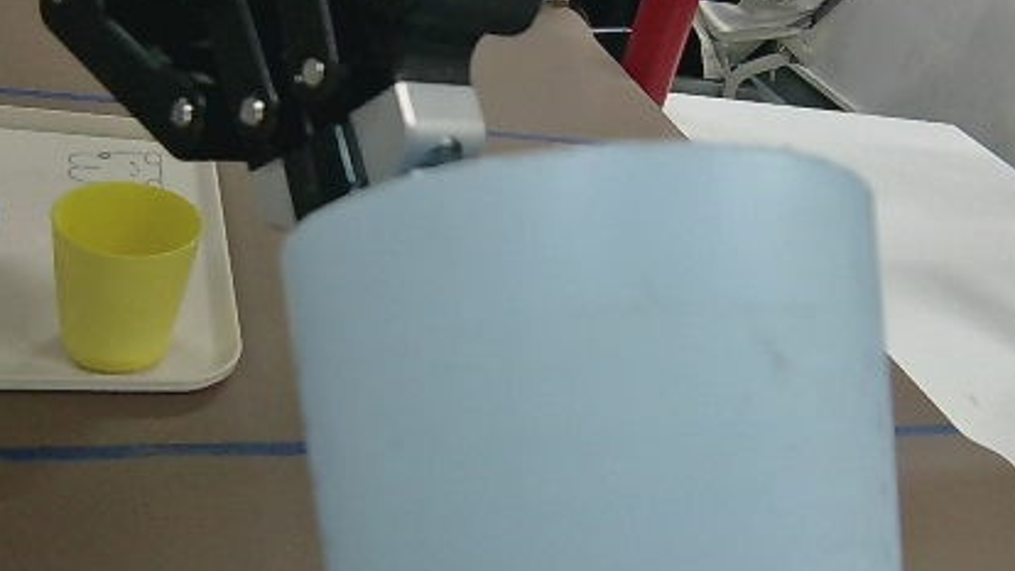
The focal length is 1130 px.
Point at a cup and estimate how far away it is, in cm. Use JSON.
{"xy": [123, 236], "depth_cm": 62.6}
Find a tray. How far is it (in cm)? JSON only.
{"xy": [38, 153], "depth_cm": 79.3}
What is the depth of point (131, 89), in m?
0.218
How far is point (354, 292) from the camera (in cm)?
12.6
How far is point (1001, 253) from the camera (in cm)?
131.6
